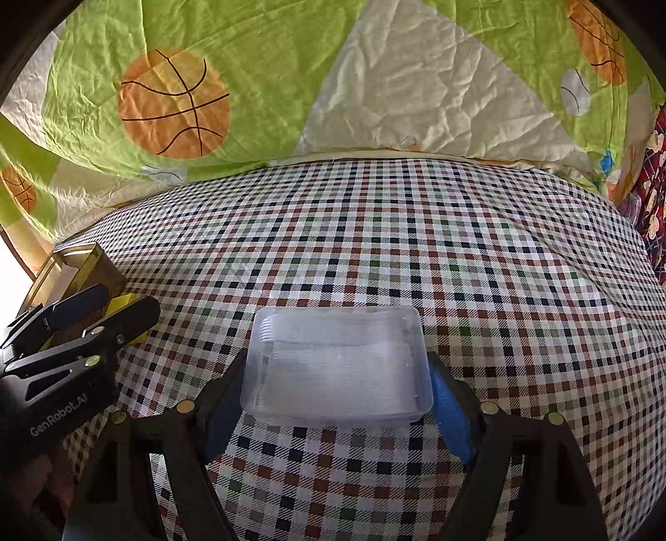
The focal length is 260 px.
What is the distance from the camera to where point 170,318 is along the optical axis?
0.519ft

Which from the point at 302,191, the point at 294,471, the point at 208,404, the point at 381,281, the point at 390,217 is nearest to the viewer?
the point at 208,404

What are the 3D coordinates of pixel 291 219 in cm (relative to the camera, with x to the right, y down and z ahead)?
(-3.8, -5.7, 21.1)

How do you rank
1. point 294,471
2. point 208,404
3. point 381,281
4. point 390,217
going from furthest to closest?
point 390,217 → point 381,281 → point 294,471 → point 208,404

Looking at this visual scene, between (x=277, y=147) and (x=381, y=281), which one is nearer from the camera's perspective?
(x=381, y=281)

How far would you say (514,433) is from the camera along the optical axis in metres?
0.06

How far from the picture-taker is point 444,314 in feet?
0.45

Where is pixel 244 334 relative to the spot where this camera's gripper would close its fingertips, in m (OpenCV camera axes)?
(-0.056, -0.008, 0.015)

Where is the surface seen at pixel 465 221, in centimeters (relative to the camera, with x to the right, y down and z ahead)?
(10.6, -5.3, 18.6)

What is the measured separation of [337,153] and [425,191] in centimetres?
11.0

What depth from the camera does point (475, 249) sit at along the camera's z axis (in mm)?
167

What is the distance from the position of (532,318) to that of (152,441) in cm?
19.9

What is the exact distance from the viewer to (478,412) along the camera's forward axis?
0.07 meters

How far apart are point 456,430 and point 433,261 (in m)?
0.12

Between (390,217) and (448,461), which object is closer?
(448,461)

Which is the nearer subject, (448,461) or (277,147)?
(448,461)

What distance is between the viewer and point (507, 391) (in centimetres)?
10.3

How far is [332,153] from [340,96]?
70 millimetres

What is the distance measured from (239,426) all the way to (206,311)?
84 millimetres

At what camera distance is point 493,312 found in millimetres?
133

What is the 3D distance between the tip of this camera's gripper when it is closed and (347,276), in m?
0.06

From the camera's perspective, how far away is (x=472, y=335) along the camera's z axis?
127mm

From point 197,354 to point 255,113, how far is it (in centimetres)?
23.2

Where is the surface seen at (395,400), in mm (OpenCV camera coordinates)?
(24, 46, 94)

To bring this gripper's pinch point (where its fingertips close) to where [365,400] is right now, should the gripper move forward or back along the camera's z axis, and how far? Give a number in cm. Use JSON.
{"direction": "back", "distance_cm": 3.3}

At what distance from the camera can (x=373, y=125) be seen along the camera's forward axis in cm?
22.7

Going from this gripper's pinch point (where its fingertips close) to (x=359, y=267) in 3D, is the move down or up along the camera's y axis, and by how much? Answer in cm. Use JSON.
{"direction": "up", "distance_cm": 4.9}
